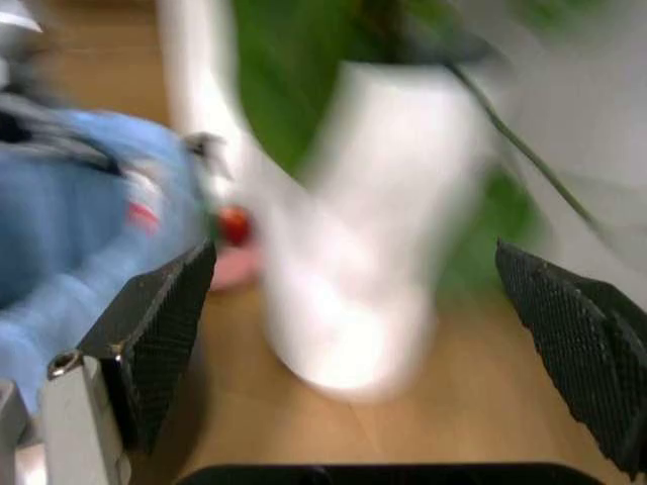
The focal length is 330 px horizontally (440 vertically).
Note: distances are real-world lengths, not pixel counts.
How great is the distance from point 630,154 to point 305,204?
53.9cm

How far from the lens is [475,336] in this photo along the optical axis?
2.159ft

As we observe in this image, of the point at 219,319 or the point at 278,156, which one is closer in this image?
the point at 278,156

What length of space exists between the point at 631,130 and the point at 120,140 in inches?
28.68

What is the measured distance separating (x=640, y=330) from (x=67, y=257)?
1.492 ft

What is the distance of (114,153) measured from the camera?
330 millimetres

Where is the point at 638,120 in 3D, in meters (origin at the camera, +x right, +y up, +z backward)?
(0.504, 0.147, -0.511)

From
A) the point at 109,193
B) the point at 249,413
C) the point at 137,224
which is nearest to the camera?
the point at 137,224

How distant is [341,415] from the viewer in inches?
21.29

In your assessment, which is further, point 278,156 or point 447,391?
point 447,391

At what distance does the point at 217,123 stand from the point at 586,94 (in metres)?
0.711

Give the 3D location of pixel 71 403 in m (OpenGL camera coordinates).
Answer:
(-0.049, -0.023, -0.063)

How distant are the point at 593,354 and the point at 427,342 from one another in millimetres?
599

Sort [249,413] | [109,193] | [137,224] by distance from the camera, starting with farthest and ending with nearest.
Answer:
[249,413]
[109,193]
[137,224]

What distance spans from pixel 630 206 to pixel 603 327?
650mm

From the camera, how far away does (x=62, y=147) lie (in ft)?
1.102

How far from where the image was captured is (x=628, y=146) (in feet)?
1.727

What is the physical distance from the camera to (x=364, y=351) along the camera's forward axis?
1.833 ft

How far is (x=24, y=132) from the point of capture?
0.326m

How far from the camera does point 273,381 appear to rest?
578 mm

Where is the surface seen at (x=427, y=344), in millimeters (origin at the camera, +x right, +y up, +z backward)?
(212, -147, -645)

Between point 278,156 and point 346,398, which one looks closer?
point 278,156

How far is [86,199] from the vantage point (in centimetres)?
35.7
